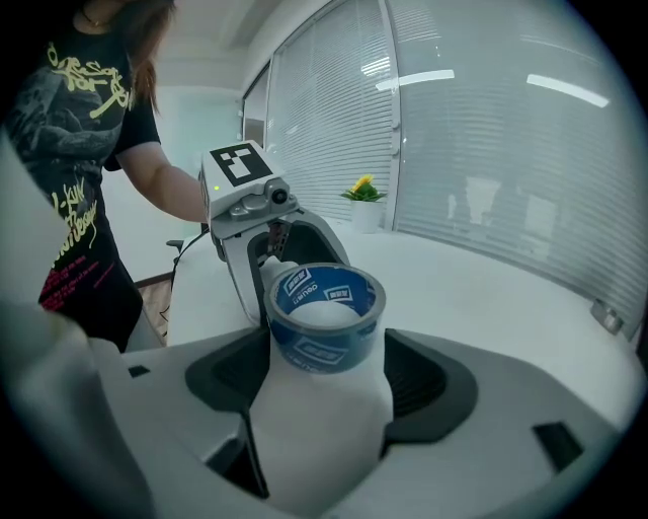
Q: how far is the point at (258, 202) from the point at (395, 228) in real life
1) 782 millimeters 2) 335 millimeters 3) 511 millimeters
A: 3
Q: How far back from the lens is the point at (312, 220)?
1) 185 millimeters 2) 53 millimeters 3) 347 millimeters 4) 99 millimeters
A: 1
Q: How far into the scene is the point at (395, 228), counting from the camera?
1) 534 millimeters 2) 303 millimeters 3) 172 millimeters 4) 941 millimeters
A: 1
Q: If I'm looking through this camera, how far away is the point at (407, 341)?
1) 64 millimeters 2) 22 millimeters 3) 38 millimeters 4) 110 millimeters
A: 1
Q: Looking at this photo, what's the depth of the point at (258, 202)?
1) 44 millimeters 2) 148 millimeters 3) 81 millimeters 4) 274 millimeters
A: 2
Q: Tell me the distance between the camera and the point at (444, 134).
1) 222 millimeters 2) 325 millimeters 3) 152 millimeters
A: 2
